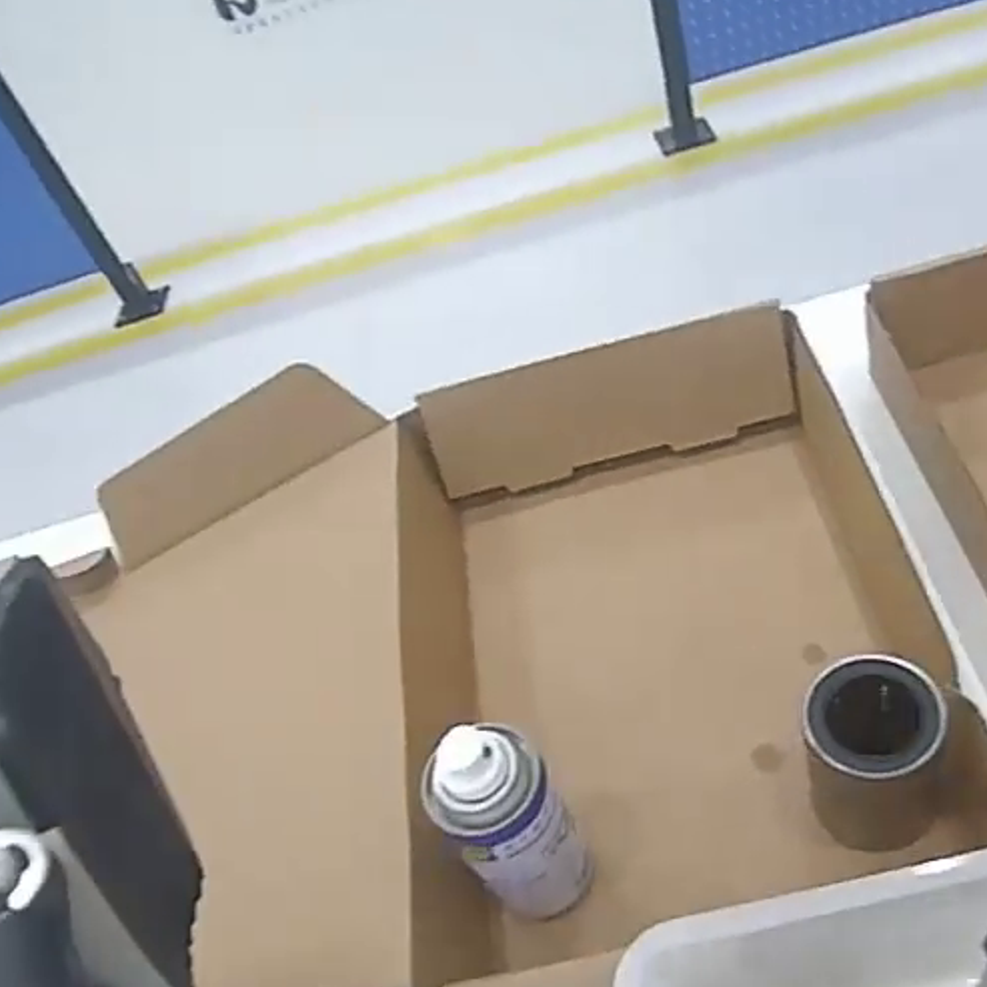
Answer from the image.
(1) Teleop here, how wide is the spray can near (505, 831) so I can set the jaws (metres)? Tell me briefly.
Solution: A grasp on the spray can near (505, 831) requires a jaw opening of about 0.043 metres.
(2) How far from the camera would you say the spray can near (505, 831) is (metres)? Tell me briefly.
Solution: Along the camera's viewing axis, the spray can near (505, 831) is 0.335 metres out.
